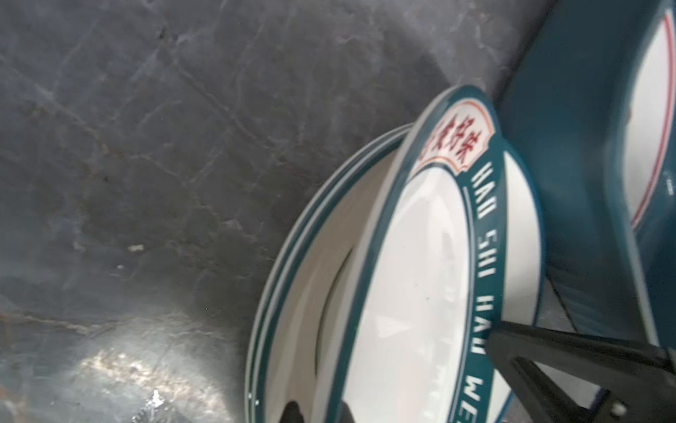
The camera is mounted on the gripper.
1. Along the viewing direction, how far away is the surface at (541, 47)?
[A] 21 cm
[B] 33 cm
A
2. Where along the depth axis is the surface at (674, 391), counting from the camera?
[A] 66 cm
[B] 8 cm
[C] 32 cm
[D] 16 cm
D
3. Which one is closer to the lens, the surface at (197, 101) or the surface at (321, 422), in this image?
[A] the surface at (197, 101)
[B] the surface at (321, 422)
B
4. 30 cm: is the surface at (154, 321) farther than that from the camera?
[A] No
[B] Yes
A
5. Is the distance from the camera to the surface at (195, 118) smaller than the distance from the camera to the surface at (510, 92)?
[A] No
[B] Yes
B
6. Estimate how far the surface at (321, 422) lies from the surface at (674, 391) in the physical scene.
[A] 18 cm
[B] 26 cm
A
